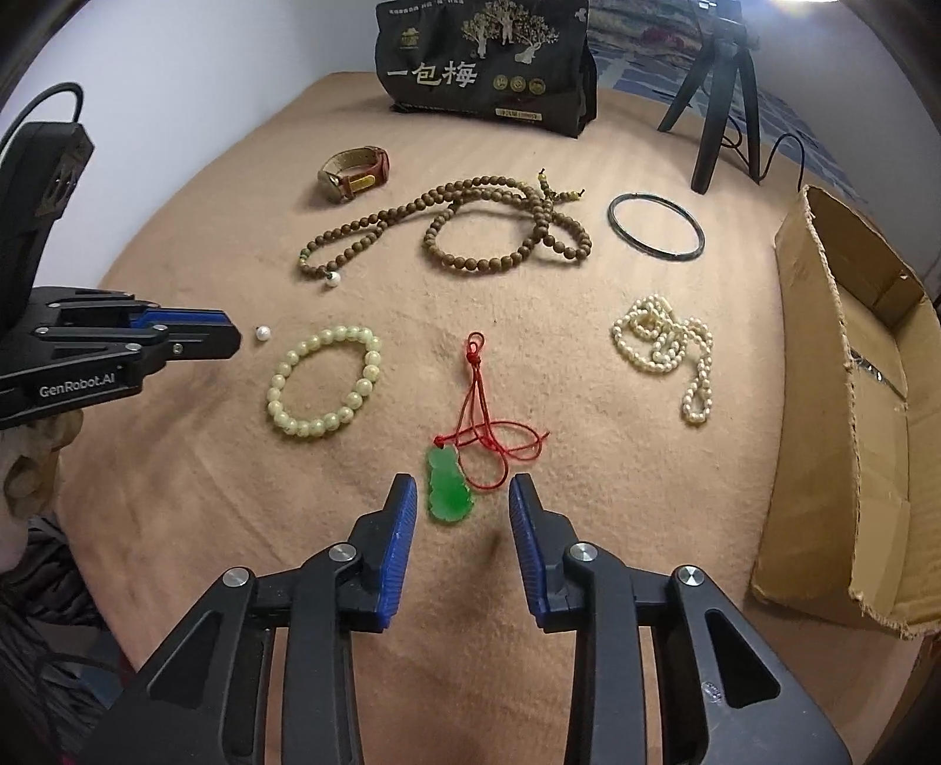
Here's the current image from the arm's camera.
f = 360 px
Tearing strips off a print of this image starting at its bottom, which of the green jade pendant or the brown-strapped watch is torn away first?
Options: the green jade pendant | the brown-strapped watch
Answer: the green jade pendant
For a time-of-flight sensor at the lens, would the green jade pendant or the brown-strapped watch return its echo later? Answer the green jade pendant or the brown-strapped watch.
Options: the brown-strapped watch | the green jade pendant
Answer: the brown-strapped watch
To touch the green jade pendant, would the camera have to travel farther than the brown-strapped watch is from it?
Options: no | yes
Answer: no
